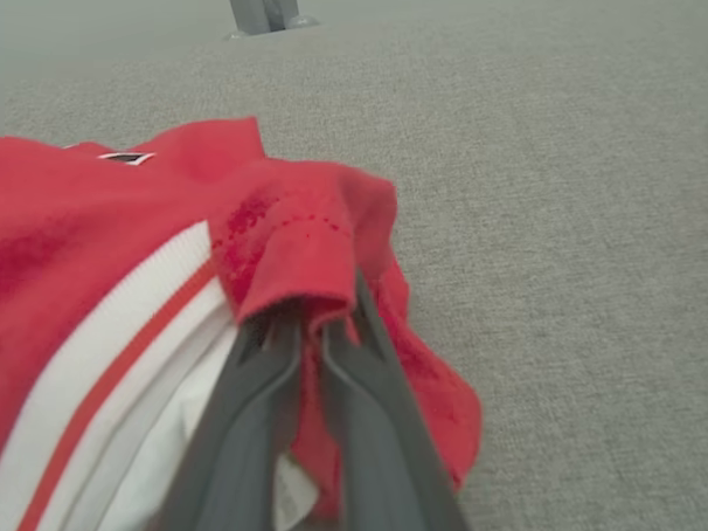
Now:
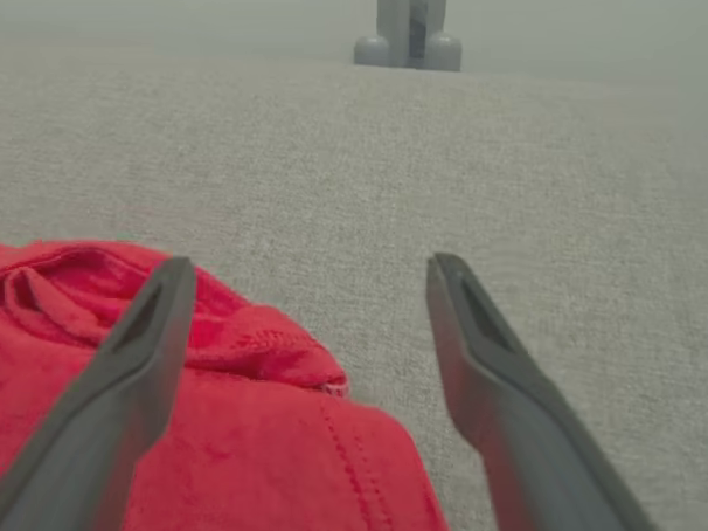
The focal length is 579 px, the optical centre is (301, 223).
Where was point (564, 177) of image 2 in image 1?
[409, 73]
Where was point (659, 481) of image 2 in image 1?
[531, 276]
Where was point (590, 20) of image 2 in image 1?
out of view
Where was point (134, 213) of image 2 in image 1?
hidden
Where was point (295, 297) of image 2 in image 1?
hidden
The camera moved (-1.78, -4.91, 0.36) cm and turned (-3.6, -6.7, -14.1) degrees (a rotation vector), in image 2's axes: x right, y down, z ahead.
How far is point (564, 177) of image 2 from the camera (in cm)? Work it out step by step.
Match in image 1: (409, 73)
Lens distortion: small
Without the rotation = (409, 73) rotated by (3.6, 6.7, 14.1) degrees = (523, 69)
Disparity in y = 69 - 177 = -108 px
Pixels from centre = 69 - 223 = -154 px
Depth = (focal length × move down - pixels from centre × move ahead) / disparity = (579 × (-4.91) - (-154) × 0.36) / (-108) = (-2842.89 - (-55.44)) / (-108) = -2787.45 / (-108) = 25.8 cm
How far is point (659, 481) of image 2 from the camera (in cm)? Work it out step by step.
Match in image 1: (531, 276)
Lens distortion: small
Without the rotation = (531, 276) rotated by (3.6, 6.7, 14.1) degrees = (594, 307)
Disparity in y = 307 - 481 = -174 px
Pixels from centre = 307 - 223 = 84 px
Depth = (focal length × move down - pixels from centre × move ahead) / disparity = (579 × (-4.91) - 84 × 0.36) / (-174) = (-2842.89 - 30.24) / (-174) = -2873.13 / (-174) = 16.5 cm
